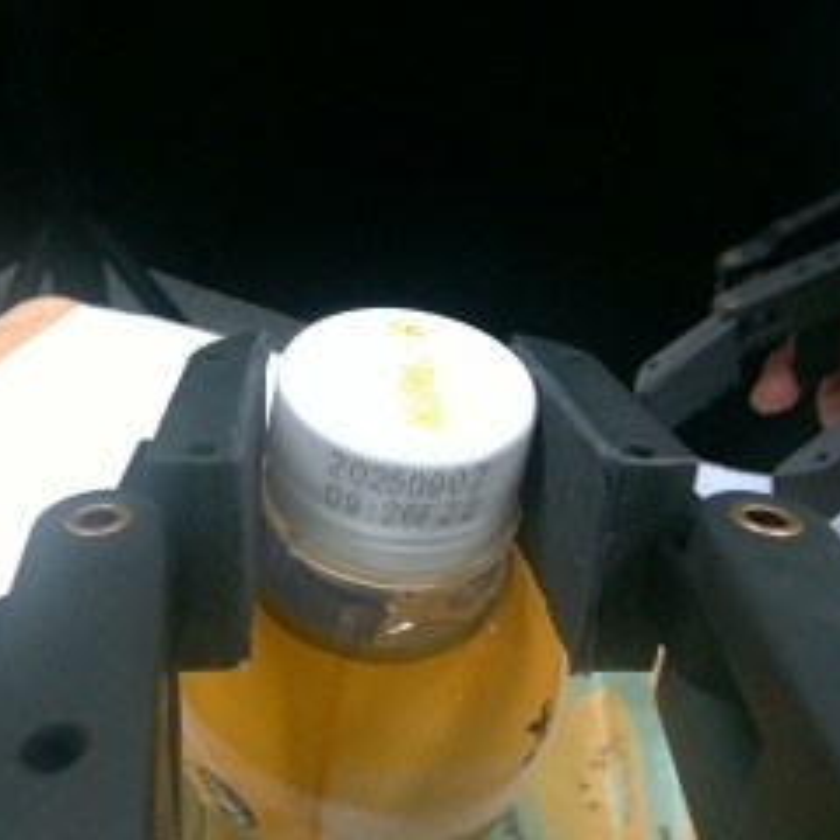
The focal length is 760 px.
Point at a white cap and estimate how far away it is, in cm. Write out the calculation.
Location: (404, 397)
Edges: (272, 422), (523, 468)
Size in the image = √((523 − 272)² + (468 − 422)²) = 255 px
Actual size ≈ 3.0 cm
Distance = focal length × actual size ÷ size in the image = 760 × 3.0 ÷ 255 = 8.9 cm
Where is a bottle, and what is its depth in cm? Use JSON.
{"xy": [369, 736], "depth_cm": 9.2}
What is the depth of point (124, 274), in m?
1.453
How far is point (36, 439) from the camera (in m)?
0.411
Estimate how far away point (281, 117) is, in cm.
113.4
